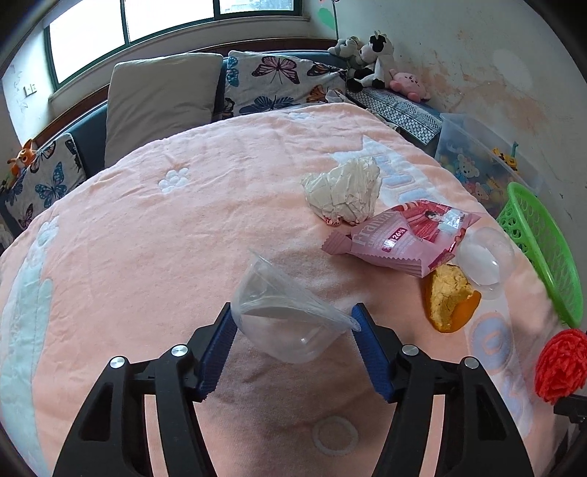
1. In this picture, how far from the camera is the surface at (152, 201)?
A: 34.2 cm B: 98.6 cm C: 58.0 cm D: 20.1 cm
D
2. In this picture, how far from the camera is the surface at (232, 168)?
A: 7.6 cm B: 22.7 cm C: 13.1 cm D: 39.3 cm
B
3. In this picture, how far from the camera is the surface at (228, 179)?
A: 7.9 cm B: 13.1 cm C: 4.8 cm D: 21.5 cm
D
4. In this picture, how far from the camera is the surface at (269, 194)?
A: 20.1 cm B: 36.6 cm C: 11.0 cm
A
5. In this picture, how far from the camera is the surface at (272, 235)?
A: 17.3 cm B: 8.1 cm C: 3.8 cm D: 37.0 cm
A
